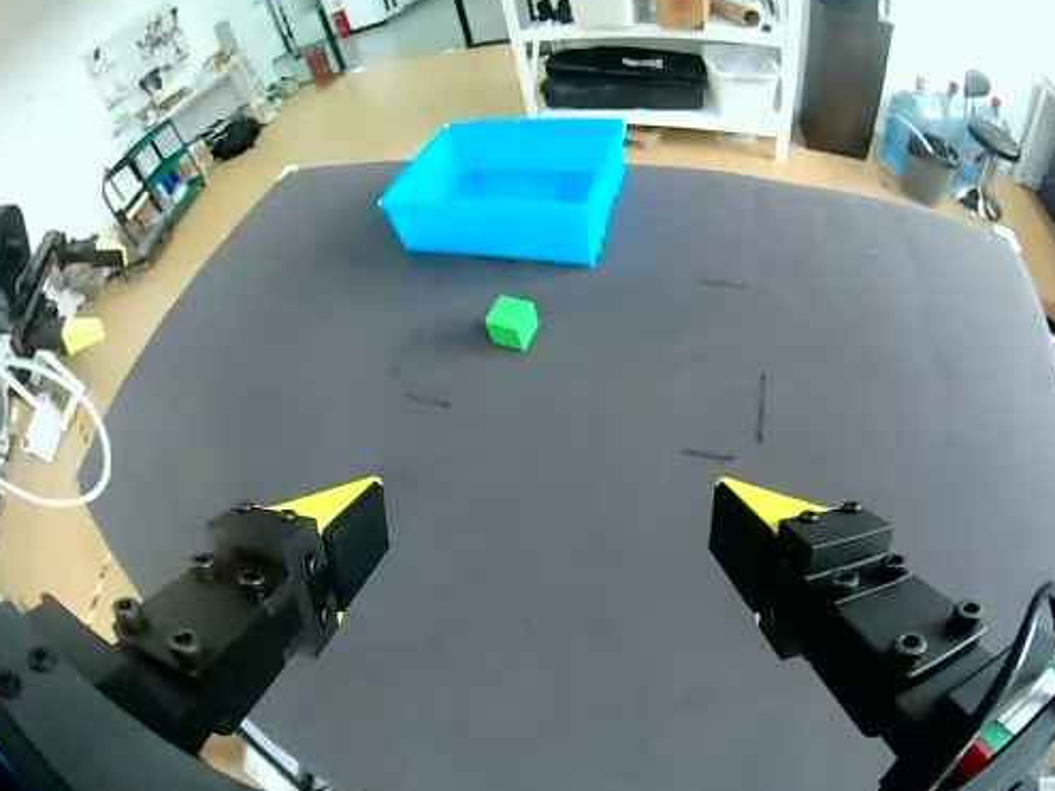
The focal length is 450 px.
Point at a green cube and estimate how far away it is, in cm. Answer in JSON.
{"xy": [510, 323], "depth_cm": 36.0}
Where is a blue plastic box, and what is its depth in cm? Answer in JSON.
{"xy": [510, 186], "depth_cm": 52.1}
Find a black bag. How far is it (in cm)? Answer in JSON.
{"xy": [235, 133], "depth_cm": 295.9}
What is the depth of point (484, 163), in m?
0.535
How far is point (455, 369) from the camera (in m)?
0.374
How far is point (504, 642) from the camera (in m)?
0.235
